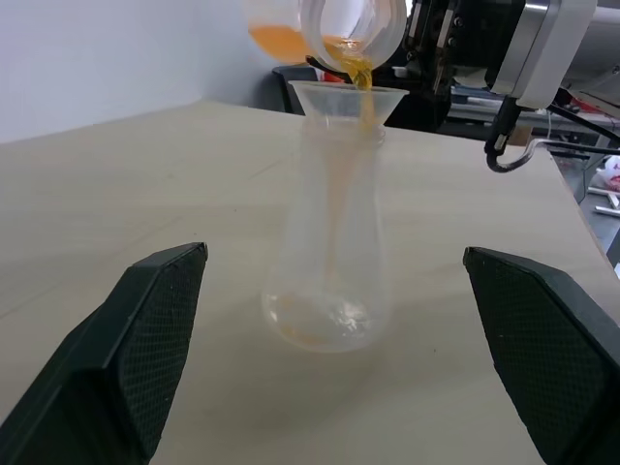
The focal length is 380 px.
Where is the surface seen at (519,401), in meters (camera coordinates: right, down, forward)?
(0.042, 0.034, 0.076)

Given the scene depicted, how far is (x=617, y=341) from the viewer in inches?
2.35

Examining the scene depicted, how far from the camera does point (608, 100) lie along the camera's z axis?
0.236 metres

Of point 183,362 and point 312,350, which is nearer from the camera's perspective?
point 183,362

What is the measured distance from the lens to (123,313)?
63mm

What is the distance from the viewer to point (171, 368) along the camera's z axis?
0.251ft

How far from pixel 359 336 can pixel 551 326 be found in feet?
0.645

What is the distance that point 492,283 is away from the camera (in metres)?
0.089

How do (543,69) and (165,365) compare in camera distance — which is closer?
(165,365)

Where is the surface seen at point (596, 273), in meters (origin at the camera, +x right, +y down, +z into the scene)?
(0.271, 0.038, 0.357)

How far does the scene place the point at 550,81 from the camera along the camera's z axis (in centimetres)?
18.3

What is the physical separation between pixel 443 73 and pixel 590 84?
10.0cm

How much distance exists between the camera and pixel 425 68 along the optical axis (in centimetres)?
21.6

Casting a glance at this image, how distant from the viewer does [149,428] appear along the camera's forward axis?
6.7cm

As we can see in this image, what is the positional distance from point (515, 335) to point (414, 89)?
184 millimetres

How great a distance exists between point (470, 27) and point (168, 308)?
198mm
